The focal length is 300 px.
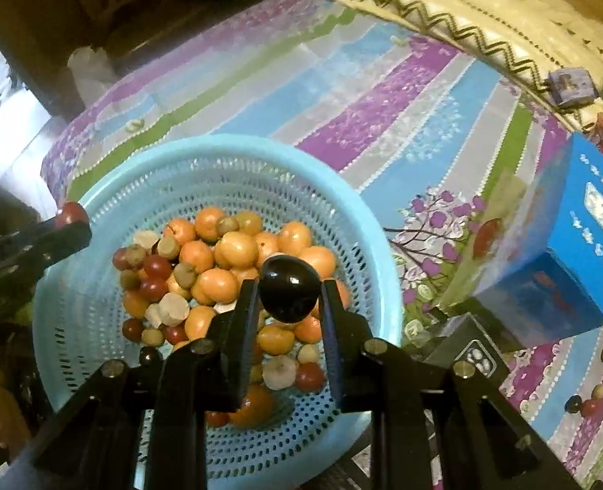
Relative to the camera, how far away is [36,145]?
3.959 feet

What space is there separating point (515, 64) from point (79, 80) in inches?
61.44

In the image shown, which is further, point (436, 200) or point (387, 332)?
point (436, 200)

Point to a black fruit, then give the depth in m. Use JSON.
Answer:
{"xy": [289, 292], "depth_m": 0.113}

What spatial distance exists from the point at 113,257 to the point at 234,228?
0.156m

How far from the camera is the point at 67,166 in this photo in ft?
1.336

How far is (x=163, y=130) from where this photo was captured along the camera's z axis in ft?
1.400

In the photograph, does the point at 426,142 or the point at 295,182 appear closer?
the point at 295,182

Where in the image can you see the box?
(578, 261)

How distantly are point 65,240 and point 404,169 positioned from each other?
0.392 meters

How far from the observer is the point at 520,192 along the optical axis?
328mm

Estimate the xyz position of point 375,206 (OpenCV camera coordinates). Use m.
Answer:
(0.094, -0.047, 0.362)

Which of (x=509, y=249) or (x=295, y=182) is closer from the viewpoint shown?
(x=509, y=249)

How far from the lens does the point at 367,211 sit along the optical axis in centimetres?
25.0

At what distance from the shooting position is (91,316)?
270mm

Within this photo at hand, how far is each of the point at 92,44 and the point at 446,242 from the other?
1471 millimetres

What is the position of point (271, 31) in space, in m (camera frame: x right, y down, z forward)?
(-0.061, -0.477, 0.535)

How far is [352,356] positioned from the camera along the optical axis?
0.264 feet

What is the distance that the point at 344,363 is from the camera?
7.8cm
